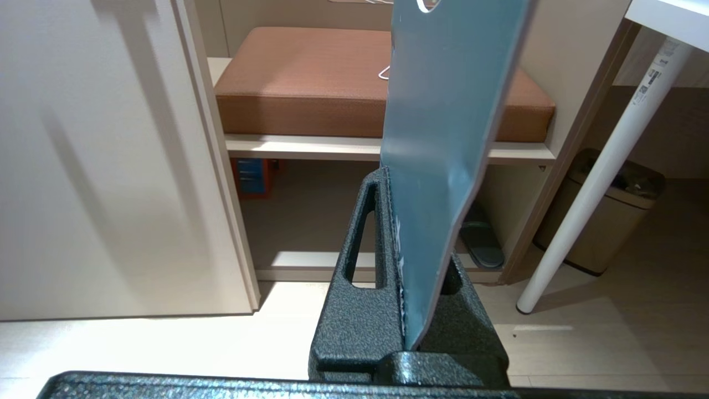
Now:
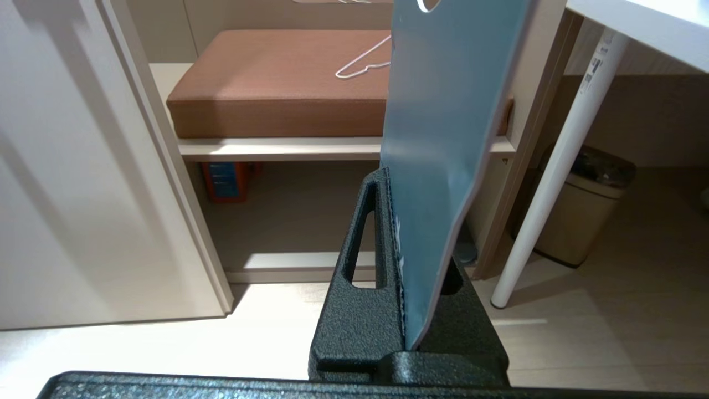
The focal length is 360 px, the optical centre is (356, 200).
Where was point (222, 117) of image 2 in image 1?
[266, 114]
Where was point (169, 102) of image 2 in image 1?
[216, 97]
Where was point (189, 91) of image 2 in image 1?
[233, 86]
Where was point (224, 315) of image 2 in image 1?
[251, 312]
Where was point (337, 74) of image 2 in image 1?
[379, 75]
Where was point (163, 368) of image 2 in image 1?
[193, 364]
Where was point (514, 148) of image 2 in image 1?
[554, 156]
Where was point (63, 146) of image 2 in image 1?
[116, 137]
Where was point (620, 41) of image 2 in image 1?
[682, 52]
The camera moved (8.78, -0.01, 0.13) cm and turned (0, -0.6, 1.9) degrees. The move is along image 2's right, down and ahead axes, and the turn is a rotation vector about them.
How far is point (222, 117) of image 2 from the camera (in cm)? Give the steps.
Match in image 1: (266, 114)
Lens distortion: small
Without the rotation = (266, 114) rotated by (0, 0.6, -1.9) degrees = (267, 117)
Disparity in x = 267 - 222 = 45 px
Pixels from centre = 267 - 356 = -89 px
Depth = (focal length * move right - pixels from centre * move ahead) / disparity = (360 * 8.78 - (-89) * 0.13) / 45 = (3160.8 - (-11.57)) / 45 = 3172.37 / 45 = 70.5 cm
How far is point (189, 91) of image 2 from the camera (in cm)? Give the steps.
Match in image 1: (233, 86)
Lens distortion: small
Without the rotation = (233, 86) rotated by (0, 0.6, -1.9) degrees = (234, 90)
Disparity in x = 234 - 189 = 45 px
Pixels from centre = 234 - 356 = -122 px
Depth = (focal length * move right - pixels from centre * move ahead) / disparity = (360 * 8.78 - (-122) * 0.13) / 45 = (3160.8 - (-15.86)) / 45 = 3176.66 / 45 = 70.6 cm
